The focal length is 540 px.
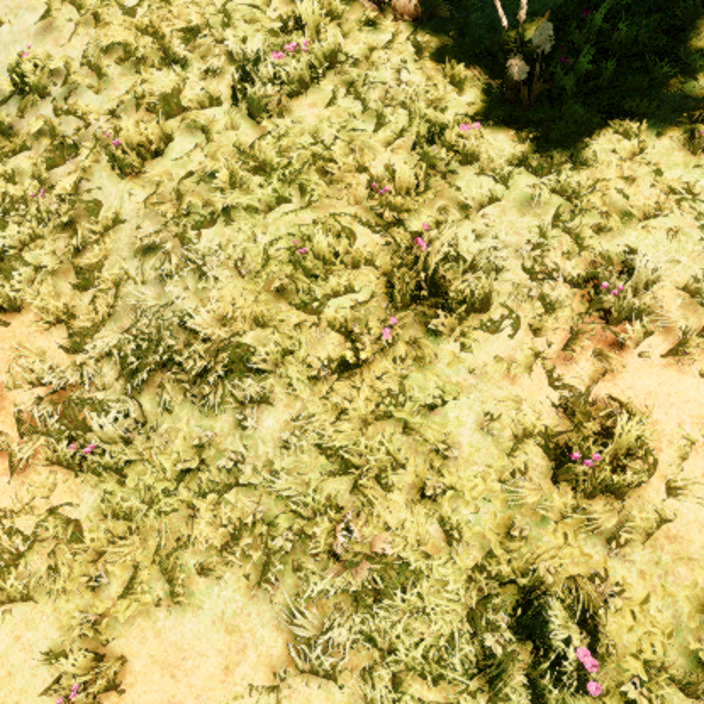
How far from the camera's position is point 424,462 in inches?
128

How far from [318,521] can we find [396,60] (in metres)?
3.82

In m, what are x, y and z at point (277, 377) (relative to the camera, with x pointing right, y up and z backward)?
(-0.47, -0.17, -3.52)

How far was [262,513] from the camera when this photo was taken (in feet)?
10.5

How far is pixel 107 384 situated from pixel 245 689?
214 cm

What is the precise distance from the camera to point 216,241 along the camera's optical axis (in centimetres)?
384

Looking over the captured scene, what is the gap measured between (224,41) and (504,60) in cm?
231

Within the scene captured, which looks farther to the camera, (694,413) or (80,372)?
(80,372)

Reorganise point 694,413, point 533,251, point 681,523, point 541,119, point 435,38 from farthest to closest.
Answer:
point 435,38
point 541,119
point 533,251
point 694,413
point 681,523

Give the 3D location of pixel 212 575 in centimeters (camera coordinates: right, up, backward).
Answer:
(-81, -131, -316)

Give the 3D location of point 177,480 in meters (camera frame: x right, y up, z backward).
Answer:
(-1.09, -0.82, -3.44)

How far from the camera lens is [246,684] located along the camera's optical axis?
298 centimetres

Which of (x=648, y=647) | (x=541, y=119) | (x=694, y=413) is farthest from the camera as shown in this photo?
(x=541, y=119)

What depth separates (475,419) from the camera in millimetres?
3308

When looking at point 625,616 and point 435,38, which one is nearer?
point 625,616

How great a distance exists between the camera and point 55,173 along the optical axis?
4.52 metres

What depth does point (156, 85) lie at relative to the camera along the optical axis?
4.53m

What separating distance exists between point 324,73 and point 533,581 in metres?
4.05

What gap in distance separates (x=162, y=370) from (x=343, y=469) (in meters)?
1.45

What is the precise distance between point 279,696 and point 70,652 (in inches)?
44.6

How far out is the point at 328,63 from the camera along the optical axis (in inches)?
177

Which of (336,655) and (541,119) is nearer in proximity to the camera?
(336,655)

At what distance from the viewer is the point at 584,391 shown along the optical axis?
330 centimetres
